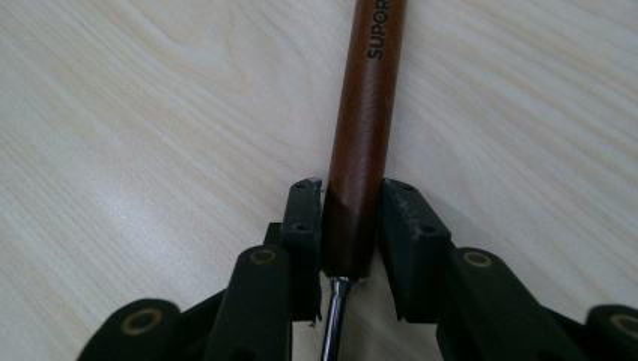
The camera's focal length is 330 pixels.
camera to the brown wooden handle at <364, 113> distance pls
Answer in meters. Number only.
0.088
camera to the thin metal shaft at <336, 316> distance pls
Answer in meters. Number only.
0.082
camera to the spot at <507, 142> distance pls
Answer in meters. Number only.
0.115
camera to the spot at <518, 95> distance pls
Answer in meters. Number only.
0.117
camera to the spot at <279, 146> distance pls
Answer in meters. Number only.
0.120
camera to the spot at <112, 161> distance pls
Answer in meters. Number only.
0.122
